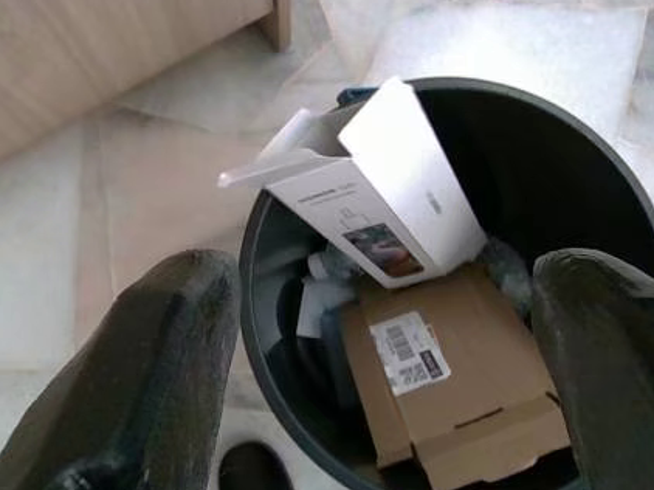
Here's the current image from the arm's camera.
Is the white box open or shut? The white box is open, with its flaps sticking out.
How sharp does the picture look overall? Slightly soft and grainy
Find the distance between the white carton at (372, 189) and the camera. Roughly 0.419 metres from the viewpoint.
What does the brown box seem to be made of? Cardboard
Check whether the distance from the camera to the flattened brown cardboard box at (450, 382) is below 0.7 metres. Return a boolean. true
